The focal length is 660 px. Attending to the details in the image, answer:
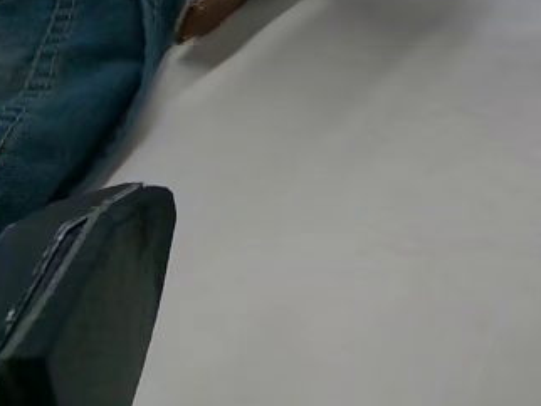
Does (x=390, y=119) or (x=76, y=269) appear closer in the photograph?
(x=76, y=269)

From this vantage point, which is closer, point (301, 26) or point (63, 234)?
point (63, 234)

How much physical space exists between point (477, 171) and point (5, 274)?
0.217 m

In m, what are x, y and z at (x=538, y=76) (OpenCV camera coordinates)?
(0.127, -0.060, 0.302)

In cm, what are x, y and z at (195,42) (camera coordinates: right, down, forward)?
(-3.5, -7.5, 31.6)

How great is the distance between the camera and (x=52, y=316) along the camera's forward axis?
65mm

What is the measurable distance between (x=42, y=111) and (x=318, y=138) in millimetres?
103

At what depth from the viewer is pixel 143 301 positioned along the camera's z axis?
0.299ft

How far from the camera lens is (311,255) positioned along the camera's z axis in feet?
0.753

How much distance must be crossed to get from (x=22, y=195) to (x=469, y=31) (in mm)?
223

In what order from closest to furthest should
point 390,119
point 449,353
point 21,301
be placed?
point 21,301 < point 449,353 < point 390,119

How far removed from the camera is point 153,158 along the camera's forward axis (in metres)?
0.270

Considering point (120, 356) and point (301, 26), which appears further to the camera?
point (301, 26)

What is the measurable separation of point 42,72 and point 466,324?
0.186 metres

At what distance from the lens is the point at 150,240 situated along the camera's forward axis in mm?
95

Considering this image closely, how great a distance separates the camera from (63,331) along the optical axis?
0.064m

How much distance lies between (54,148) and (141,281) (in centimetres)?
16.2

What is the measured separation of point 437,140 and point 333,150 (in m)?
0.044

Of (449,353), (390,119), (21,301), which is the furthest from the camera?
(390,119)

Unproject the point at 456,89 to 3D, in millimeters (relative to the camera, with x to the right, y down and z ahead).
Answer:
(84, -51, 293)

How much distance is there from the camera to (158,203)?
0.322ft

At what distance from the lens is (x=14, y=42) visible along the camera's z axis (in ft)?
0.923

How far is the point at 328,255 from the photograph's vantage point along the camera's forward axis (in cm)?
22.9
